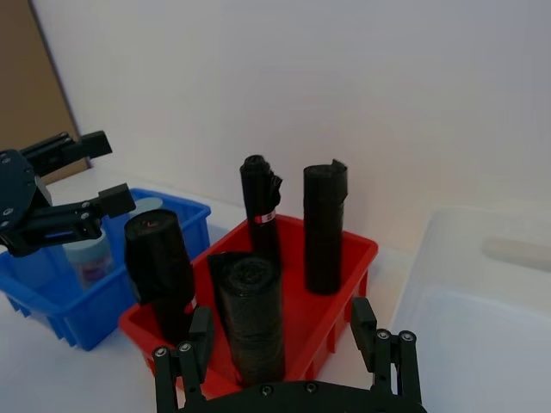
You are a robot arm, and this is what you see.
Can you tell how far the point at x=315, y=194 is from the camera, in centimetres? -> Looks like 36.2 cm.
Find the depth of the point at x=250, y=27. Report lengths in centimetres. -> Roughly 47.1 cm from the viewpoint.
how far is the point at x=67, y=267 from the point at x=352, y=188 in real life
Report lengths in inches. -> Around 17.0 in, point to point.
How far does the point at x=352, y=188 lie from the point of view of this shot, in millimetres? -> Maybe 500 mm.
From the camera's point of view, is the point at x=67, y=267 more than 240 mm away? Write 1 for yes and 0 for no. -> 1
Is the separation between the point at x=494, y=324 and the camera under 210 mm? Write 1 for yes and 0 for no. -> 0
